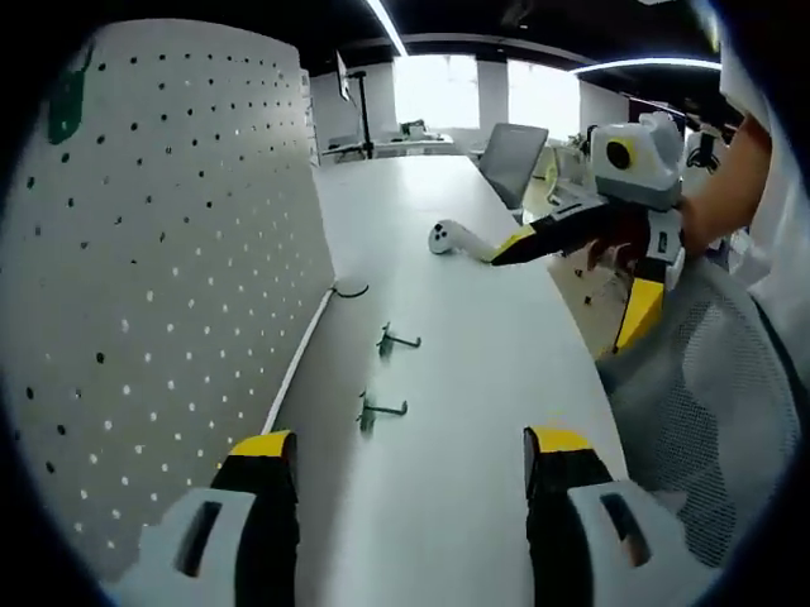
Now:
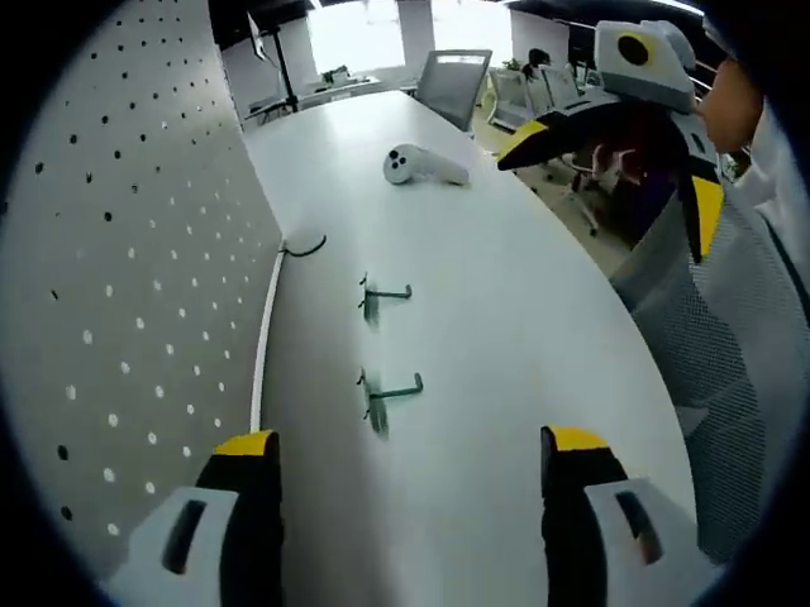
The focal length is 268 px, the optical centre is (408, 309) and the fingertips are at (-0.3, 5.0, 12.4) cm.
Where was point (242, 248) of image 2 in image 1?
[286, 274]
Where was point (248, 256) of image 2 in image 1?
[290, 281]
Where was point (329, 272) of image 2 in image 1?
[364, 315]
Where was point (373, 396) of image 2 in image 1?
[367, 408]
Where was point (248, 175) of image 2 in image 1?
[313, 213]
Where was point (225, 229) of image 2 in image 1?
[275, 254]
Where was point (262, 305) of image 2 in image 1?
[304, 327]
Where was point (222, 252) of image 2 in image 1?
[268, 273]
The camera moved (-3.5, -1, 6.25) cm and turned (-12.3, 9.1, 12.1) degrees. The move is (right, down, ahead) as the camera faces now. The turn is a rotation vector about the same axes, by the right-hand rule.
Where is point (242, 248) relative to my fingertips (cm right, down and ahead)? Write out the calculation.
Match in image 1: (286, 274)
Lens distortion: too large to triangulate
Depth ≈ 20.5 cm
Right of the camera ≈ -15.1 cm
Down from the camera ≈ -5.5 cm
From the fingertips = (right, down, depth) - fingertips = (-15.1, -5.5, 20.5) - (-0.3, 5.0, 12.4) = (-14.8, -10.5, 8.1) cm
Between the fingers? no
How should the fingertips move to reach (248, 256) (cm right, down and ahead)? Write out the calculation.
Match in image 1: (290, 281)
Lens distortion: too large to triangulate
Depth ≈ 21.5 cm
Right of the camera ≈ -14.9 cm
Down from the camera ≈ -5.0 cm
From the fingertips = (right, down, depth) - fingertips = (-14.9, -5.0, 21.5) - (-0.3, 5.0, 12.4) = (-14.6, -10.0, 9.1) cm
Between the fingers? no
